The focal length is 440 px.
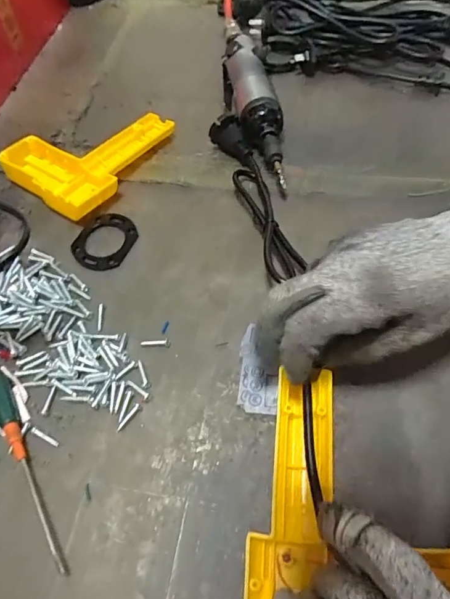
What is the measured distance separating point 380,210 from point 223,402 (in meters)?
0.215

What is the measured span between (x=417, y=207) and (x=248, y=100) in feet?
0.627

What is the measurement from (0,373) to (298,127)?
1.219 ft

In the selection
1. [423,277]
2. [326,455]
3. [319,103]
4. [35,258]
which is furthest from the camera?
[319,103]

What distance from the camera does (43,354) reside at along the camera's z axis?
1.098 ft

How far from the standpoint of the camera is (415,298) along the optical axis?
22.6 cm

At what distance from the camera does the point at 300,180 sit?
41.1cm

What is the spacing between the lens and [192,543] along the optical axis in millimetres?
263

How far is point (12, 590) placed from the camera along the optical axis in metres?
0.254

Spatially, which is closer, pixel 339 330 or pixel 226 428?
pixel 339 330

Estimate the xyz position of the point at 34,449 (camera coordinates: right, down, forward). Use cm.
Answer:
(-13.0, 10.2, 29.8)

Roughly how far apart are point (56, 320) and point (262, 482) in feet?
0.655

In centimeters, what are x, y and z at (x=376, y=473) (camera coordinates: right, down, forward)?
(9.5, 10.9, 27.5)

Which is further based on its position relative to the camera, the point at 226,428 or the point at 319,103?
the point at 319,103

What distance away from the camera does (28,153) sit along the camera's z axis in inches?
17.17

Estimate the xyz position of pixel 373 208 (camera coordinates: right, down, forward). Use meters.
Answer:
(0.129, -0.079, 0.385)

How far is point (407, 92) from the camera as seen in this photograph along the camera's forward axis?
18.56 inches

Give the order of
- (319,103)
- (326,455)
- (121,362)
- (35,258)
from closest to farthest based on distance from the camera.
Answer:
(326,455)
(121,362)
(35,258)
(319,103)

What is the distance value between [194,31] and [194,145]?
0.234 meters

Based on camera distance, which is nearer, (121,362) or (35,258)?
(121,362)

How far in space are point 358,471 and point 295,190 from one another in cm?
24.4

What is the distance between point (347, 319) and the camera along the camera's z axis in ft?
0.743

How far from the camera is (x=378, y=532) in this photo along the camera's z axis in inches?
7.62
